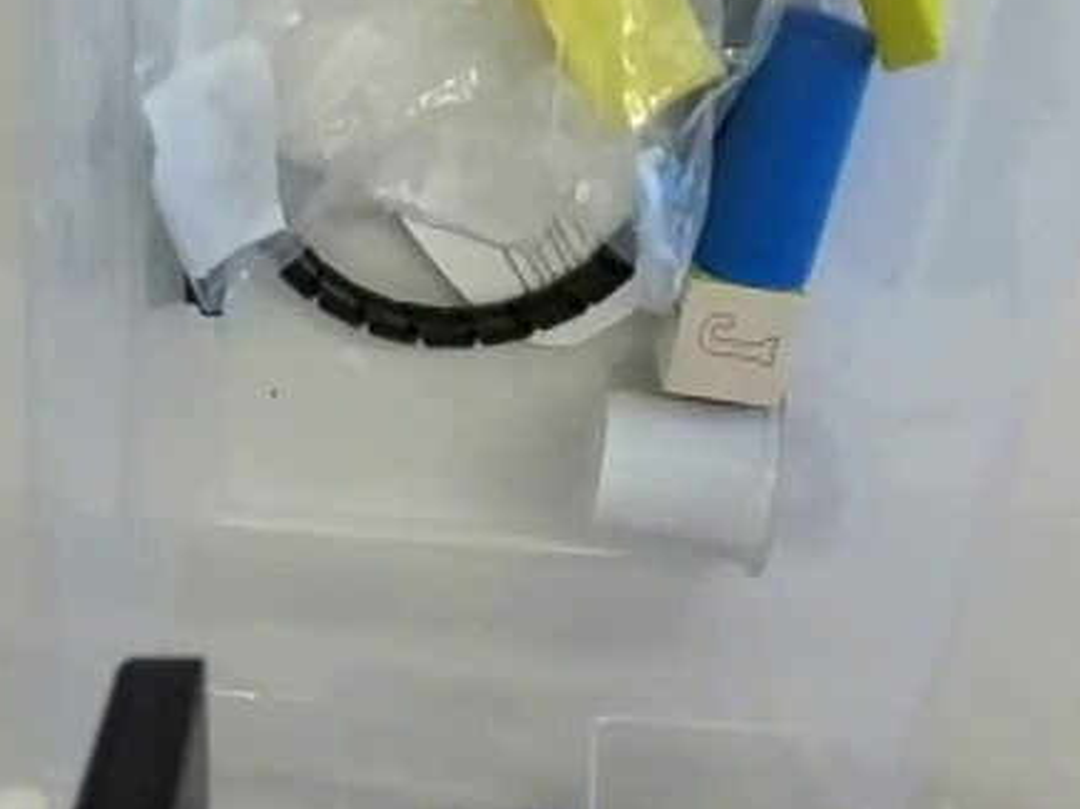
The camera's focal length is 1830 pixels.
1. Estimate the white cylinder's real width, not how big it looks in the image.
(a) 82mm
(b) 43mm
(c) 157mm
(b) 43mm
